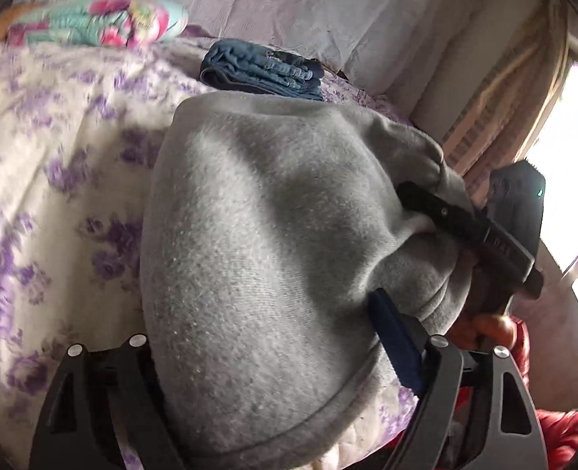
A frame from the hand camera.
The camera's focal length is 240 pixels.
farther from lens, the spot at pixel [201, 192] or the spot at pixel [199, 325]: spot at pixel [201, 192]
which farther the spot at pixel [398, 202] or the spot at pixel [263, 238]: spot at pixel [398, 202]
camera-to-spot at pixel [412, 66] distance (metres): 0.785
